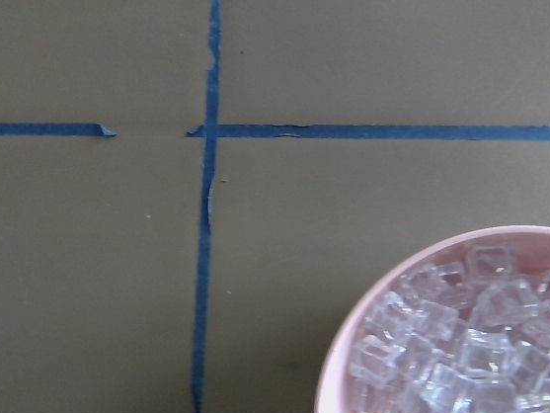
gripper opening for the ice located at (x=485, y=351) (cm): 2.8
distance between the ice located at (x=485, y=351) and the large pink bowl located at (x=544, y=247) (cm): 7.0
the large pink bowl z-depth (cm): 25.0
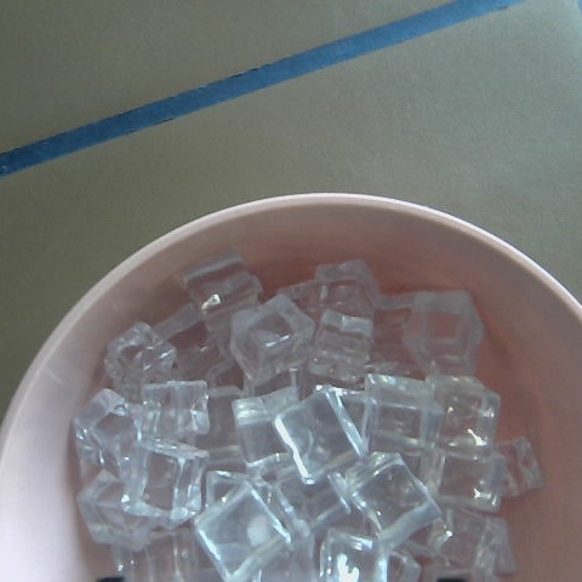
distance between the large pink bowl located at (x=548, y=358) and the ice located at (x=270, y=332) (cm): 9.4
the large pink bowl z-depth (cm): 18.9
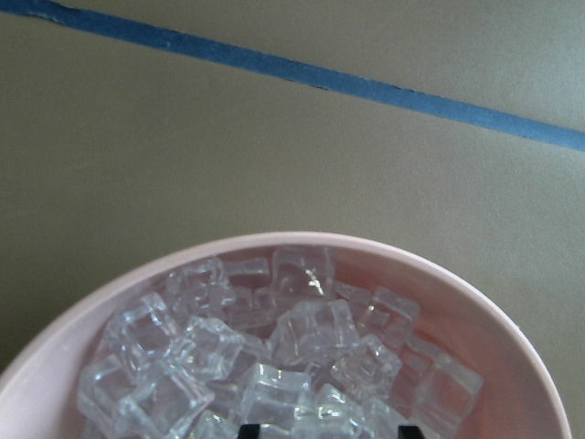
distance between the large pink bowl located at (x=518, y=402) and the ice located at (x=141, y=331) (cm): 14.4
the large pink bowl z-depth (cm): 15.7
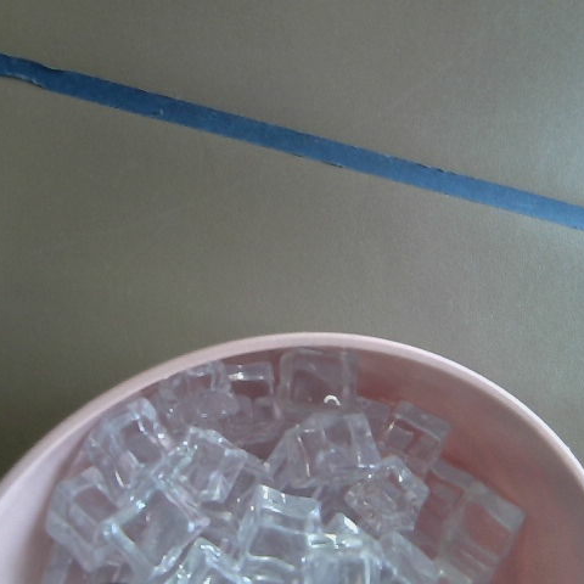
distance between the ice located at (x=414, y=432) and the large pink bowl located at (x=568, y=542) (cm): 5.7
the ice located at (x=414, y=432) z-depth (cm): 20.7
